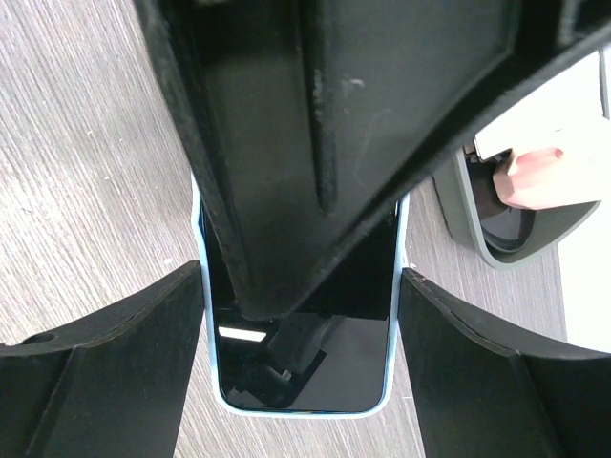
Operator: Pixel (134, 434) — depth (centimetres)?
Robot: Pixel (134, 434) sits about 8.6cm away.
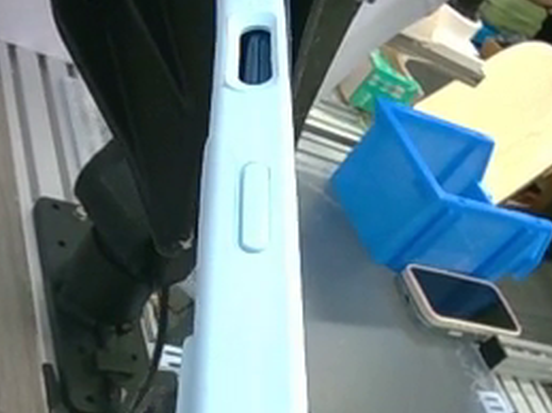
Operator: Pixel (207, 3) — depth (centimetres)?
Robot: Pixel (207, 3) sits about 20.8cm away.
